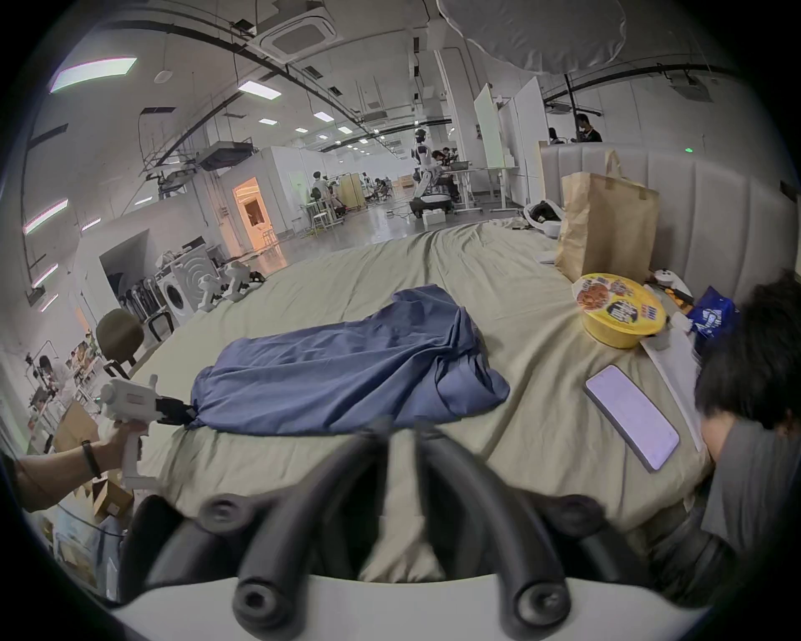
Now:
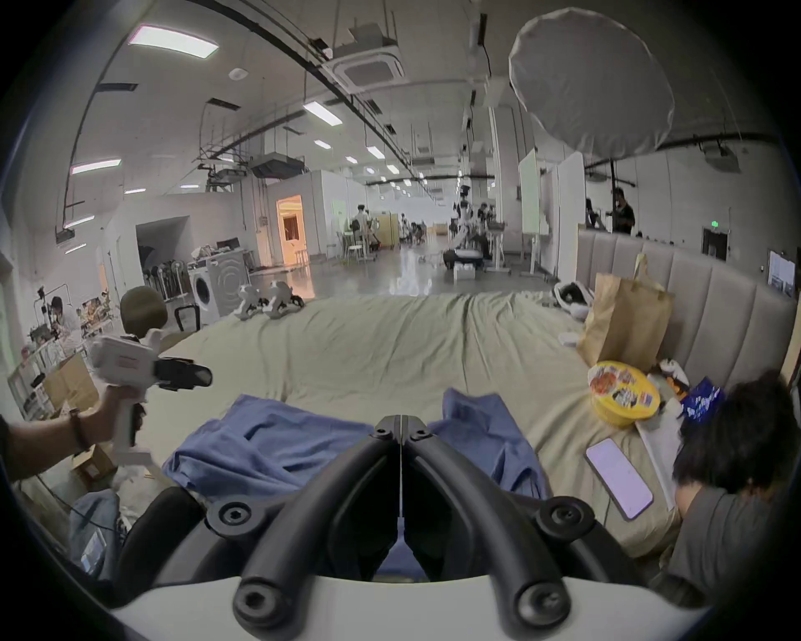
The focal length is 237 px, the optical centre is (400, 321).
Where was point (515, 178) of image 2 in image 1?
[473, 117]
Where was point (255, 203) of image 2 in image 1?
[211, 196]
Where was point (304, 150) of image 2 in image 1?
[249, 131]
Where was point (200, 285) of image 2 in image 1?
[172, 292]
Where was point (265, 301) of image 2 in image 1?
[227, 286]
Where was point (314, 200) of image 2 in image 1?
[270, 179]
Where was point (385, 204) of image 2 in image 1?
[345, 167]
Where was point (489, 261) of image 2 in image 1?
[458, 202]
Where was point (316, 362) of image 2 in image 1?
[271, 331]
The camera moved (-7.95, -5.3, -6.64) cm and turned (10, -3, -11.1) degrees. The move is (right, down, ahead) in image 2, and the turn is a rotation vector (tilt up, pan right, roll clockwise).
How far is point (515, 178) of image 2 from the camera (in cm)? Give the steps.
Same point in image 1: (473, 117)
Lens distortion: too large to triangulate
Depth: about 472.4 cm
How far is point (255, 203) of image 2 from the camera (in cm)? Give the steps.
Same point in image 1: (211, 196)
Lens distortion: too large to triangulate
Depth: about 617.3 cm
